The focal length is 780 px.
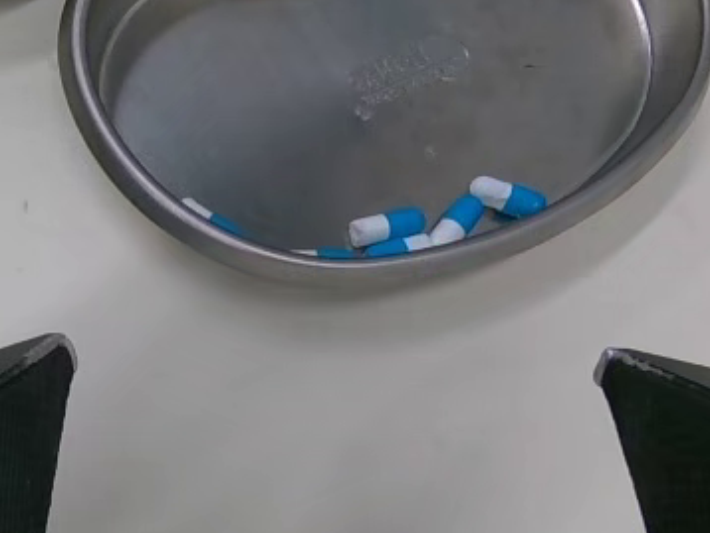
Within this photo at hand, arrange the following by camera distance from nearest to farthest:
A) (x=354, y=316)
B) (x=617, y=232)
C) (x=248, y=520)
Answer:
1. (x=248, y=520)
2. (x=354, y=316)
3. (x=617, y=232)

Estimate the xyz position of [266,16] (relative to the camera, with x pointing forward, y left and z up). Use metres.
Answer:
(0.208, 0.024, 0.066)

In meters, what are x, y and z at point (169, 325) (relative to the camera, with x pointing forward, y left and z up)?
(0.173, 0.043, -0.014)

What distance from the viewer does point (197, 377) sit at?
170 mm

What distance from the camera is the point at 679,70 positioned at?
215 millimetres

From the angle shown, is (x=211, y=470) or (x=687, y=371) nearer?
(x=687, y=371)

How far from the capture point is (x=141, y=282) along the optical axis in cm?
17.6

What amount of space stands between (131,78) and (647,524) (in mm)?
152

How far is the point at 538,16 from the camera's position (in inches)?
9.12

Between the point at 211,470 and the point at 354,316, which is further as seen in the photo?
the point at 354,316

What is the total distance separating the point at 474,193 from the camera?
0.20 m

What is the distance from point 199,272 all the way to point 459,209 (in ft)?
0.22

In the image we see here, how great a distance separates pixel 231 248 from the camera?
6.37 inches

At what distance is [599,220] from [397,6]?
0.264ft

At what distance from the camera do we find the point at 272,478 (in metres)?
0.17

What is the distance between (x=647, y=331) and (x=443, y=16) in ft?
0.33

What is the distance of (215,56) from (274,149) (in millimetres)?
30

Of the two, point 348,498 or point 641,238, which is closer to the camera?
point 348,498

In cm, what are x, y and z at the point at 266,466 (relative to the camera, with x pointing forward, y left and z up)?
(16.6, 2.0, -4.4)

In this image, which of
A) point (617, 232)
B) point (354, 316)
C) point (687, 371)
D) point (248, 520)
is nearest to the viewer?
point (687, 371)

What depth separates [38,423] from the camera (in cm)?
8.4

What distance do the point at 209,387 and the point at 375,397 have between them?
3.8 centimetres

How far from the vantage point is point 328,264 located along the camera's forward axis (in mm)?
166
